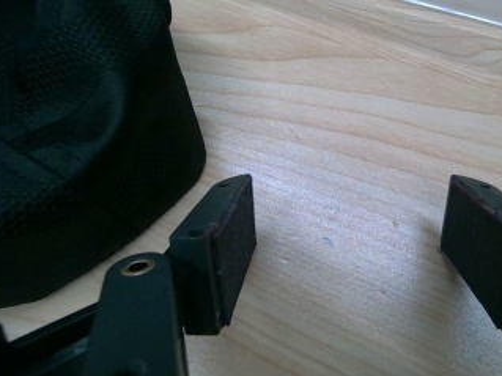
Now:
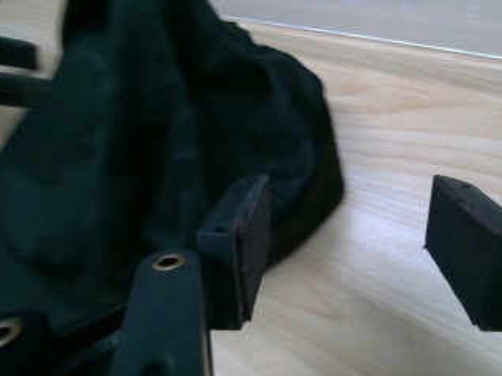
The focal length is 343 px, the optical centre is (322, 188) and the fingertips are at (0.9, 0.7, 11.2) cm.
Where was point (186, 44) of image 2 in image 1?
out of view
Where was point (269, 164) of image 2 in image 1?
[43, 114]
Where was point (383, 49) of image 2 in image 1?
out of view
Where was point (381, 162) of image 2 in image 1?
[260, 126]
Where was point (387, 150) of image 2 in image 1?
[271, 109]
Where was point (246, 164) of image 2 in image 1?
[3, 111]
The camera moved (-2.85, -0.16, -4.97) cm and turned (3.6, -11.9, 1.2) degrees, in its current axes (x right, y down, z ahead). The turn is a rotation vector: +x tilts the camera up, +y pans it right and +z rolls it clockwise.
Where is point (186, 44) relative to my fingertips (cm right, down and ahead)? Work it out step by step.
In image 1: out of view, so can't triangulate
Depth by eye ≈ 13.0 cm
Right of the camera = (x - centre x) * depth / focal length = (186 - 322) * 13.0 / 343 = -5.2 cm
Down from the camera = (y - centre y) * depth / focal length = (44 - 188) * 13.0 / 343 = -5.5 cm
From the fingertips = (right, down, depth) - fingertips = (-5.2, -5.5, 13.0) - (0.9, 0.7, 11.2) = (-6.1, -6.2, 1.8) cm
Between the fingers? no
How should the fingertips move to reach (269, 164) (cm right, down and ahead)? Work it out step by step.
In image 1: (43, 114)
Lens distortion: small
Without the rotation = (43, 114) rotated by (-3.6, 11.9, -1.2) degrees = (147, 149)
Parallax in x = 147 - 269 = -122 px
Pixels from centre = 147 - 322 = -175 px
Depth = (focal length * move right - pixels from centre * move ahead) / parallax = (343 * (-2.85) - (-175) * (-4.97)) / (-122) = (-977.55 - 869.75) / (-122) = -1847.3 / (-122) = 15.1 cm
Right of the camera = (x - centre x) * depth / focal length = (269 - 322) * 15.1 / 343 = -2.3 cm
Down from the camera = (y - centre y) * depth / focal length = (164 - 188) * 15.1 / 343 = -1.1 cm
From the fingertips = (right, down, depth) - fingertips = (-2.3, -1.1, 15.1) - (0.9, 0.7, 11.2) = (-3.2, -1.8, 3.9) cm
Between the fingers? no
